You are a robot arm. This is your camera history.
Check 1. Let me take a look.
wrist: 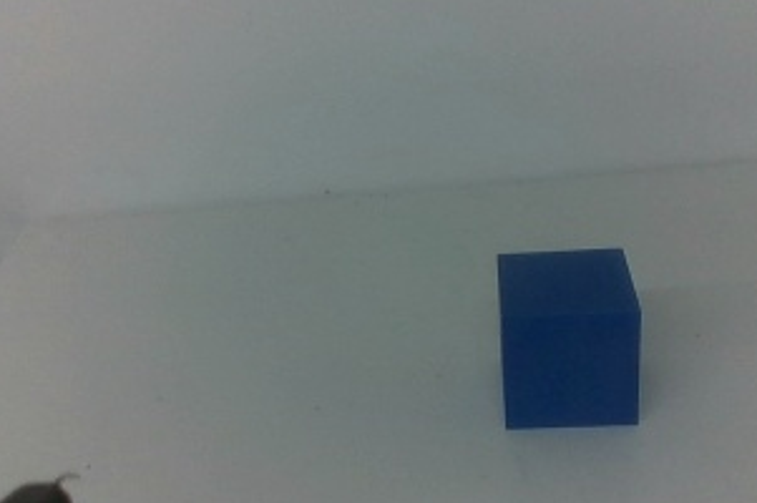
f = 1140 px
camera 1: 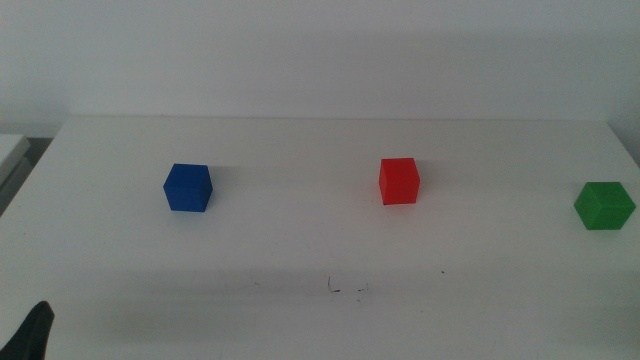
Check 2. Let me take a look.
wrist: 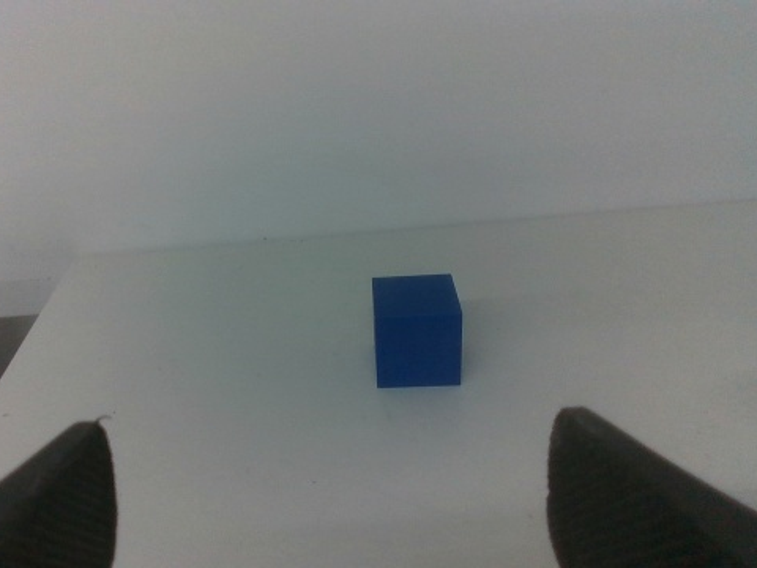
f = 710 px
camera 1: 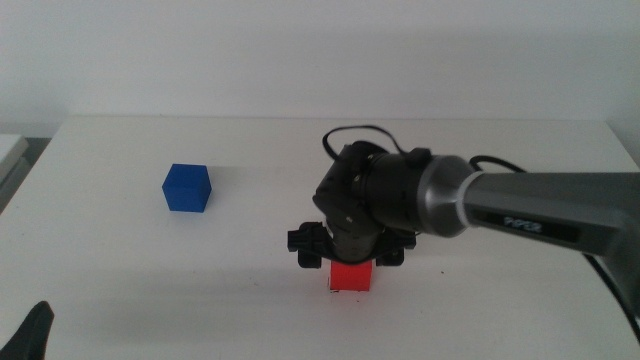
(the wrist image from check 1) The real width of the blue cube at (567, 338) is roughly 4.9 centimetres.
